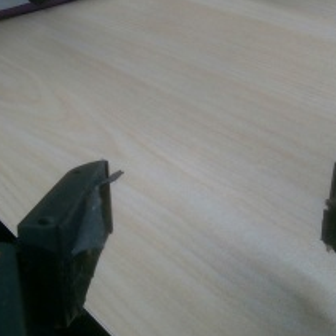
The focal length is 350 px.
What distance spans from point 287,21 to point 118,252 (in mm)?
173

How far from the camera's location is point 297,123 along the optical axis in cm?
17.0

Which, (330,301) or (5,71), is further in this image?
(5,71)

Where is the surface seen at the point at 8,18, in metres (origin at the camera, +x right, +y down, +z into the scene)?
(-0.131, -0.124, 0.289)

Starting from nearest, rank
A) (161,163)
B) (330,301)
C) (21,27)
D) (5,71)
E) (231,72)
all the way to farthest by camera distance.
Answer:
(330,301) < (161,163) < (231,72) < (5,71) < (21,27)

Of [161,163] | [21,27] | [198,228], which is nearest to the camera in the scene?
[198,228]

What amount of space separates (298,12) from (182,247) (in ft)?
0.56

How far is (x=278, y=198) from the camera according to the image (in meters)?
0.15

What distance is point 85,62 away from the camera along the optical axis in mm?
234

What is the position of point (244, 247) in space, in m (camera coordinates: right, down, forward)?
(0.032, 0.033, 0.142)

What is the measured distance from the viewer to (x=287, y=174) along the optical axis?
0.16 meters

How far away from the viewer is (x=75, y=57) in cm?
23.9

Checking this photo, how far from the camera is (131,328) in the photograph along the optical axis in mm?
136

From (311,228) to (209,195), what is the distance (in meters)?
0.05

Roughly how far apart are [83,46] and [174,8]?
7.1 cm

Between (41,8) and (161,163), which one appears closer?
(161,163)

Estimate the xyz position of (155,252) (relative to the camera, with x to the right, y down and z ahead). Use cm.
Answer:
(-0.5, 3.6, 15.0)

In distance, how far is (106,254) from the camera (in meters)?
0.15

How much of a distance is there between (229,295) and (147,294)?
33mm

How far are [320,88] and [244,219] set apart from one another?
0.09m

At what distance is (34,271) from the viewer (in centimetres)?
7.0

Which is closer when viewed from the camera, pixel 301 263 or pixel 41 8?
pixel 301 263

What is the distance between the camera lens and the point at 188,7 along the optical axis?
24.4cm
